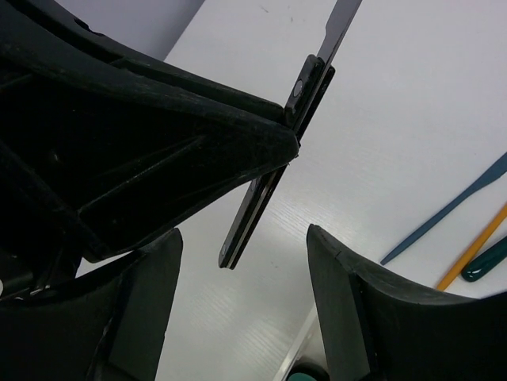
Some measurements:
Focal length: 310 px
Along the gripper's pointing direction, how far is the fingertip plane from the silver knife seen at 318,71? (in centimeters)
2.2 cm
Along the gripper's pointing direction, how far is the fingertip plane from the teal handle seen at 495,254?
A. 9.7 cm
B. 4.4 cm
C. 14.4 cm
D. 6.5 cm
D.
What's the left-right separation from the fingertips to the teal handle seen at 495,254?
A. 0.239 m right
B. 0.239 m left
A.
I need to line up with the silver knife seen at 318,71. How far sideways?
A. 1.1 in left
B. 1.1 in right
B.
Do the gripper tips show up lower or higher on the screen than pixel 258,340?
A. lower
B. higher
B.
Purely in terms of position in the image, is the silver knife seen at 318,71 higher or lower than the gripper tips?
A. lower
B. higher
B.
